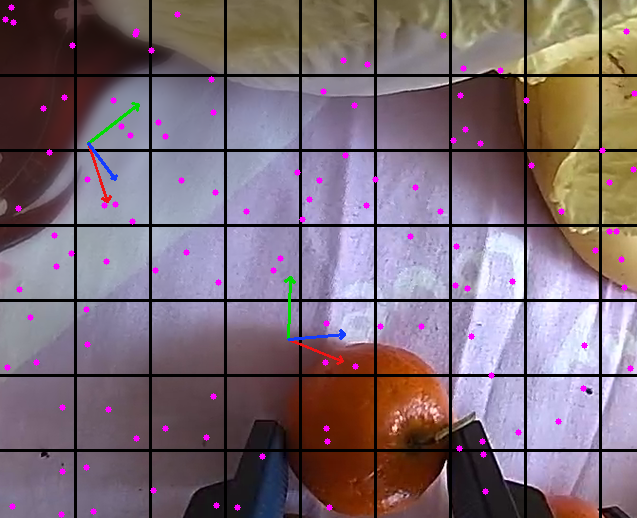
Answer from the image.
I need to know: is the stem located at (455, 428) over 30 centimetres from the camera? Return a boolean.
false
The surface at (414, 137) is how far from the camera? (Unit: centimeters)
14.4
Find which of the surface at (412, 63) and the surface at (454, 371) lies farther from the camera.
surface at (454, 371)
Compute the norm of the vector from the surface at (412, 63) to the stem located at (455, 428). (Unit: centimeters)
7.4
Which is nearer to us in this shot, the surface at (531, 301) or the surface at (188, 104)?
surface at (188, 104)
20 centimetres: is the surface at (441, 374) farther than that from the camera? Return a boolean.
false
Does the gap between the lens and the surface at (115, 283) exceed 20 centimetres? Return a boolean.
false
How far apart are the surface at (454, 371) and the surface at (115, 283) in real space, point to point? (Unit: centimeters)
8.5
